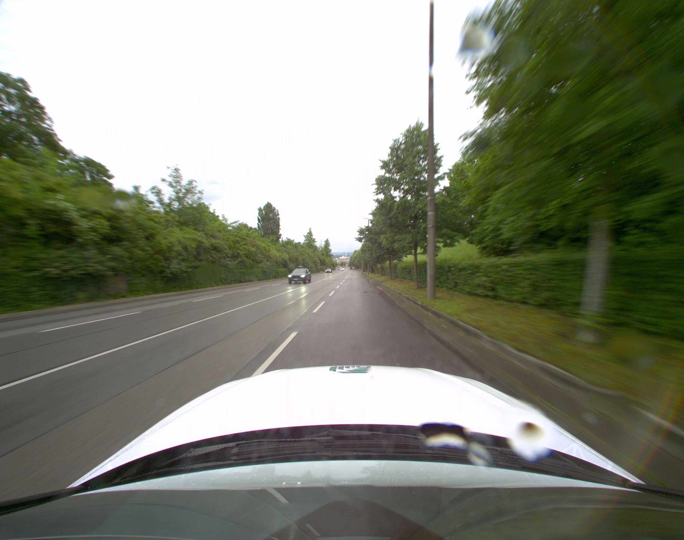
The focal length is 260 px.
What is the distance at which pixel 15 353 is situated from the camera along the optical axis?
4.93m

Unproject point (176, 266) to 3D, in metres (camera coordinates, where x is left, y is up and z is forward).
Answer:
(11.08, 0.12, 16.70)

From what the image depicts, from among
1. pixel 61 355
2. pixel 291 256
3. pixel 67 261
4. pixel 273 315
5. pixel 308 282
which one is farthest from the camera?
pixel 291 256

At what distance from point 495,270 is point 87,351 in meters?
9.39

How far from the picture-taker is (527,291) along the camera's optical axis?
223 inches

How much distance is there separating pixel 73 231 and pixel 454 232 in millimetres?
16575

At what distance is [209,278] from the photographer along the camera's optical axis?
20809 mm

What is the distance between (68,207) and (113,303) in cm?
440

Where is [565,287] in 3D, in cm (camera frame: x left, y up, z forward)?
(-410, -34, 479)

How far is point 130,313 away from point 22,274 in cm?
398

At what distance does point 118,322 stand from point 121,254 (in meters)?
6.91

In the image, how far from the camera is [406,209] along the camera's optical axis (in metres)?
12.0

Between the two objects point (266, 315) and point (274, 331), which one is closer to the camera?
point (274, 331)

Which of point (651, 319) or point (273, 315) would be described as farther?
point (273, 315)

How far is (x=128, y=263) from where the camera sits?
1350 cm

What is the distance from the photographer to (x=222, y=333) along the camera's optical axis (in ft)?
20.5

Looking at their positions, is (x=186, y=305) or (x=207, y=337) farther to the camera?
(x=186, y=305)

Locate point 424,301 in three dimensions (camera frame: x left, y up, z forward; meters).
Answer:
(-2.72, -1.13, 8.93)

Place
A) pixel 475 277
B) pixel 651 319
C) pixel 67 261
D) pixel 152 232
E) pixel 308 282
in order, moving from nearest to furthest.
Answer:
pixel 651 319 → pixel 475 277 → pixel 67 261 → pixel 152 232 → pixel 308 282

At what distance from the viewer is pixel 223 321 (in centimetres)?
793

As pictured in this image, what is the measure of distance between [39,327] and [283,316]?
6.67 meters

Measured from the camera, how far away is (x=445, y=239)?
11.7 m

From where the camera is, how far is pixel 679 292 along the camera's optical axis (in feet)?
10.4
